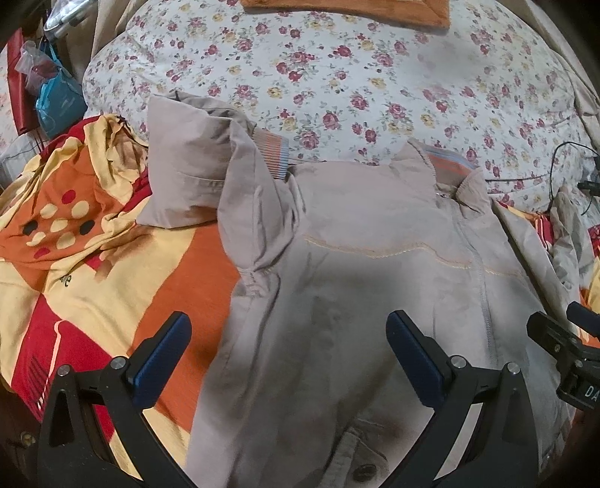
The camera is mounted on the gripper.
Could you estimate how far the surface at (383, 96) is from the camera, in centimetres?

Estimated at 30.0 cm.

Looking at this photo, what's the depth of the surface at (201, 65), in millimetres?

336 mm or so.

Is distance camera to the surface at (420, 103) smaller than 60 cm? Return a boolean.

true

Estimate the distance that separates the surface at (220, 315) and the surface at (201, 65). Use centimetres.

The distance is about 46.8 cm.

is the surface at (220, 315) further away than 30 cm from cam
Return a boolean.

false

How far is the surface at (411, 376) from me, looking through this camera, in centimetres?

Roughly 7.5 cm from the viewpoint.

